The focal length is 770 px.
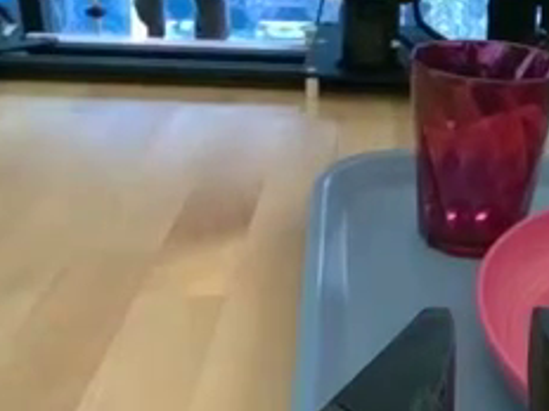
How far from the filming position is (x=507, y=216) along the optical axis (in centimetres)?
43.7

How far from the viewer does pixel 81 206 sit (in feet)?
1.749

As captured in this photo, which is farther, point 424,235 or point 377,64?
point 377,64

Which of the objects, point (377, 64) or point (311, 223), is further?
point (377, 64)

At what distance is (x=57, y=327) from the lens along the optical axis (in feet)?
1.344

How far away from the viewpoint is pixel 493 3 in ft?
3.866

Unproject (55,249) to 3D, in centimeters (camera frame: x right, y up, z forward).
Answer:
(-12.6, -2.6, 48.4)

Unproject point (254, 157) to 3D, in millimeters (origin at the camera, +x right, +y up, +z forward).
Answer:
(-12, 37, 604)

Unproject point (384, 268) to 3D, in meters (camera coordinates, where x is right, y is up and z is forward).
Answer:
(0.065, -0.037, 0.444)

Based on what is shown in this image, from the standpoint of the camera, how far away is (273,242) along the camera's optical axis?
48.1 cm

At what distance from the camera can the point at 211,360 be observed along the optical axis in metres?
0.378

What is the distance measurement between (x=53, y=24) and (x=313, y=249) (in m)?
2.195

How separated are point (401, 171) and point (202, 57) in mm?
333

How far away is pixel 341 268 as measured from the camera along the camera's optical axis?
0.443 meters

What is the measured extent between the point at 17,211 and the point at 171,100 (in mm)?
237

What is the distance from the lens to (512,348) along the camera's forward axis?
13.20 inches

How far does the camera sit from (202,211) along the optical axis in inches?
20.53

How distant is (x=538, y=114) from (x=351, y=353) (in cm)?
16.8

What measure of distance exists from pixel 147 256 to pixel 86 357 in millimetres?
97

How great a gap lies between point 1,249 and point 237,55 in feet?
1.258
